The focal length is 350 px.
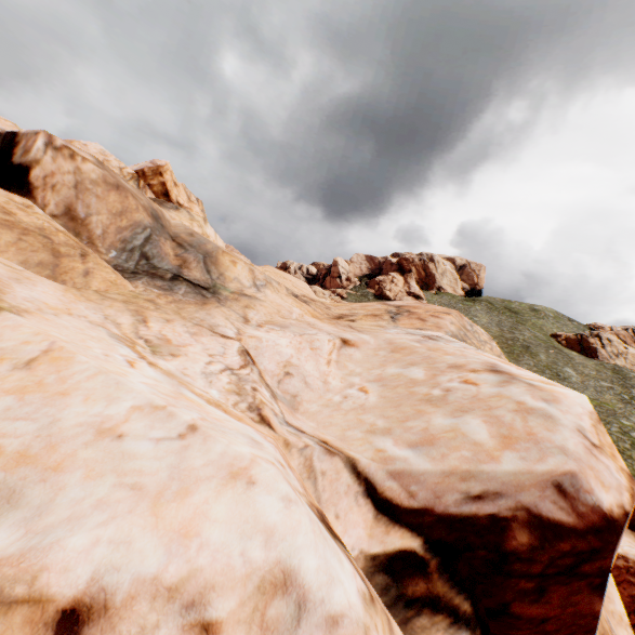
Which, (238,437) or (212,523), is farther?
(238,437)

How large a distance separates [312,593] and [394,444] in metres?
4.06

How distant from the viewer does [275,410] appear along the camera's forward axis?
6.65 m

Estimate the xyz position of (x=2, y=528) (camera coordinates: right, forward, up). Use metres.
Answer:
(-2.18, 2.41, -1.46)

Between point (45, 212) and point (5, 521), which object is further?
point (45, 212)

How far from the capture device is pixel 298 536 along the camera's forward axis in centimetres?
300

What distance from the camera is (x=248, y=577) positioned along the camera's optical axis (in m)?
2.68

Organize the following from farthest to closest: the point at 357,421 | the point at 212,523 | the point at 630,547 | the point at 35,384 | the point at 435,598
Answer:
the point at 630,547, the point at 357,421, the point at 435,598, the point at 35,384, the point at 212,523

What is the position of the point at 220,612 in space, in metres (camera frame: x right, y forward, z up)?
(-0.69, 2.50, -2.10)

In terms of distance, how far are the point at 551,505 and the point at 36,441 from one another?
6735mm

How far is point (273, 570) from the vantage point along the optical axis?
2786 mm

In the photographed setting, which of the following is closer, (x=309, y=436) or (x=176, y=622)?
(x=176, y=622)

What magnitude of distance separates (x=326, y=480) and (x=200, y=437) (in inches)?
114

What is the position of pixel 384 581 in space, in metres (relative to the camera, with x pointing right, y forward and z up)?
(0.96, 5.06, -3.81)

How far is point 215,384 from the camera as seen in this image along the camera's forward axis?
252 inches

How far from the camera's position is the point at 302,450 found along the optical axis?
222 inches

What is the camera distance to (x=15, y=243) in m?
7.91

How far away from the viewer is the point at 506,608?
5.52 meters

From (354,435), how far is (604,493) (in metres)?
4.05

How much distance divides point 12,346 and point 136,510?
306 centimetres

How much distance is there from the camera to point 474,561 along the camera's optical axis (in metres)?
5.30

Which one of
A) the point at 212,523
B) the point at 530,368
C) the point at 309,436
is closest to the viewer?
the point at 212,523

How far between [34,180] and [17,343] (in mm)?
7851
